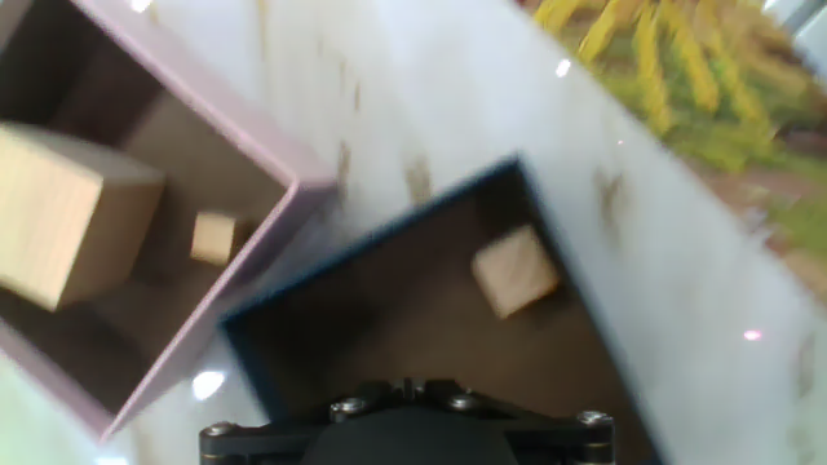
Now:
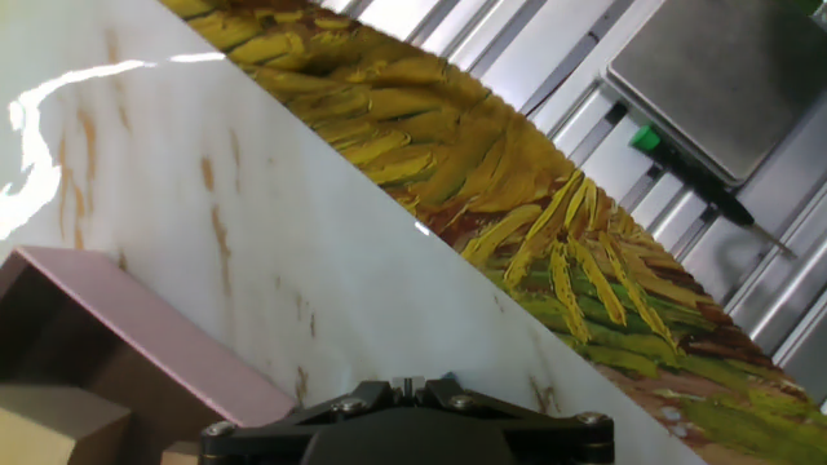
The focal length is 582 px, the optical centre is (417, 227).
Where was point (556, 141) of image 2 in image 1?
out of view
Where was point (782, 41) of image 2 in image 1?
out of view
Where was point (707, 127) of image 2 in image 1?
out of view
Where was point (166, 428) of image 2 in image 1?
[202, 195]
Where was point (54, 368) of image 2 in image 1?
[85, 126]
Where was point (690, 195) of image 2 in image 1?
out of view
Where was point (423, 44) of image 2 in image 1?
out of view
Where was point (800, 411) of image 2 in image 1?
out of view
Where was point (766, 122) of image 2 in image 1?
out of view
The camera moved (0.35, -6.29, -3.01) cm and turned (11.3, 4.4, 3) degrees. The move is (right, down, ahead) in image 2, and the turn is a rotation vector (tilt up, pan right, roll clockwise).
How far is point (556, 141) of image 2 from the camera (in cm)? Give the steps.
Same point in image 1: out of view, so can't triangulate
Depth by eye ≈ 34.5 cm
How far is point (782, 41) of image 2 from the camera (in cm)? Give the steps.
Same point in image 1: out of view, so can't triangulate
Depth by eye ≈ 33.6 cm
